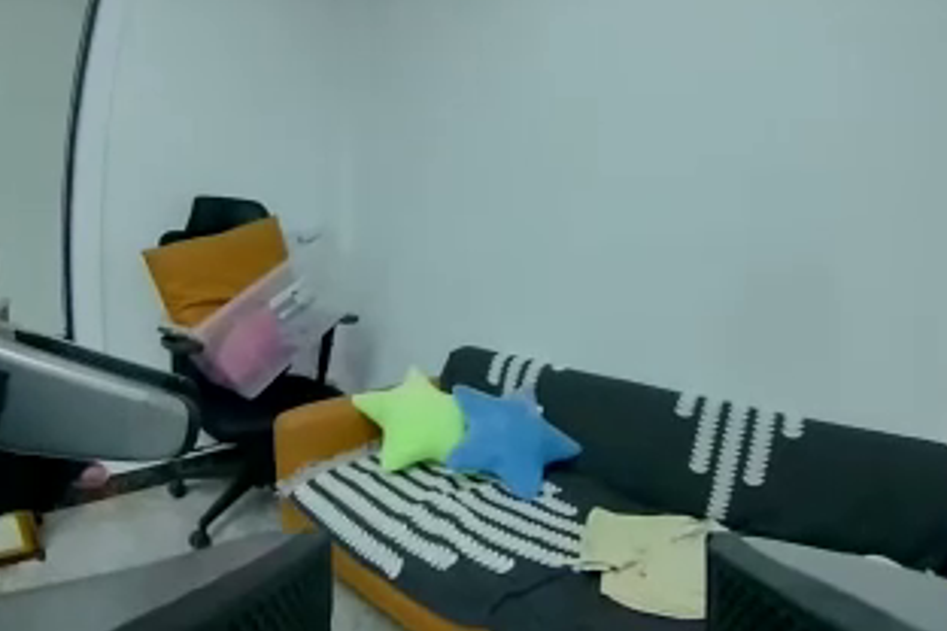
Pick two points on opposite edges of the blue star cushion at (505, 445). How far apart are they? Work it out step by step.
Actual size ≈ 21.4 cm
Edges: (494, 473), (525, 397)
Apparent size = √((525 − 494)² + (473 − 397)²) = 82 px
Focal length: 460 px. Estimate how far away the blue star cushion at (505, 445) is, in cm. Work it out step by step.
Distance from the camera = focal length × actual size / apparent size = 460 × 21.4 / 82 = 120.0 cm
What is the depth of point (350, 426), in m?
1.23
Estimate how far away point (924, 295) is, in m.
0.80
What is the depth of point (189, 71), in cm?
143.5
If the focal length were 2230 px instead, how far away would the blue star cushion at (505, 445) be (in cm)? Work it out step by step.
Distance from the camera = focal length × actual size / apparent size = 2230 × 21.4 / 82 = 582.0 cm
